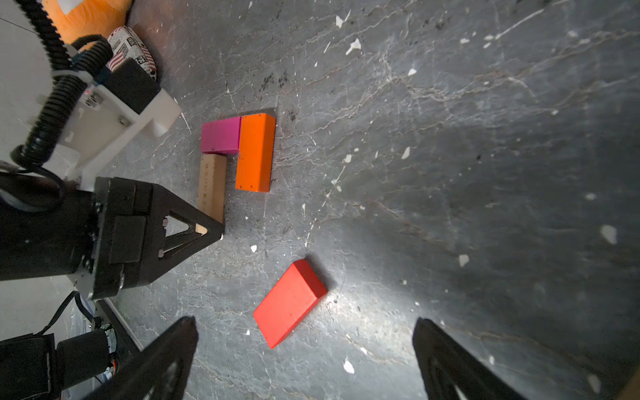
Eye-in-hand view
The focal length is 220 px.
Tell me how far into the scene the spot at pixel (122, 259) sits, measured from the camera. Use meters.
0.138m

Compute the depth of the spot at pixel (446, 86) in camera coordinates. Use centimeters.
12.3cm

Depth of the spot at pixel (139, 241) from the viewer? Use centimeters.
14.8cm

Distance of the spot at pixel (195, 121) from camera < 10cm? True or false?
False

